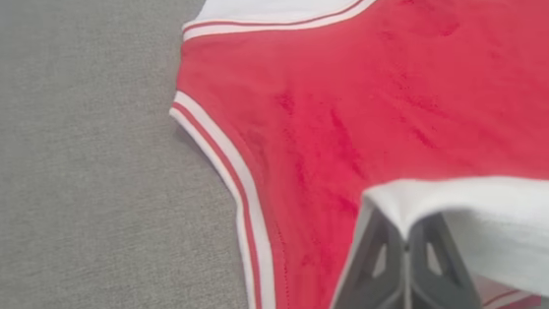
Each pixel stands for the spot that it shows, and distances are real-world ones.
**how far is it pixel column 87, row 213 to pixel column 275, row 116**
9.9 centimeters

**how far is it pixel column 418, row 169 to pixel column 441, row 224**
17.4 centimeters

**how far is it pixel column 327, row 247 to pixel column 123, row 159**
11.3 centimeters

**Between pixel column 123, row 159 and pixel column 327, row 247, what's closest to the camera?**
pixel column 327, row 247

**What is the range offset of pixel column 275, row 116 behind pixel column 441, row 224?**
18.1 centimeters

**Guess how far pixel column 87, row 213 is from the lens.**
25.3 centimeters

